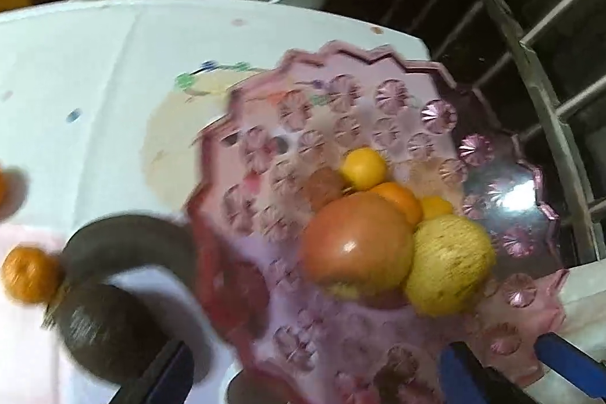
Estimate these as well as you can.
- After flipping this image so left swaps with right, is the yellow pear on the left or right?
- left
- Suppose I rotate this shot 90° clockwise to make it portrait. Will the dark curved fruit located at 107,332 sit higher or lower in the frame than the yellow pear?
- higher
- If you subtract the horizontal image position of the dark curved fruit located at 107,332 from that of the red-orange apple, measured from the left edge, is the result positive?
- yes
